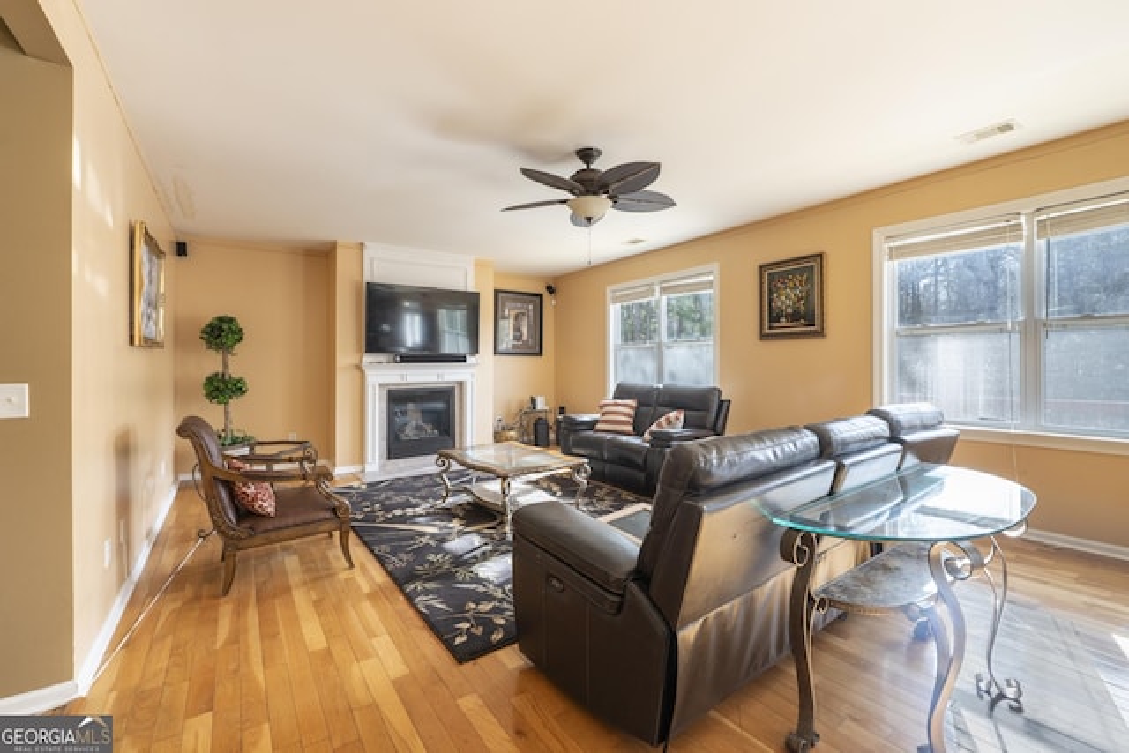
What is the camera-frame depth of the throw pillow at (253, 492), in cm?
267.8
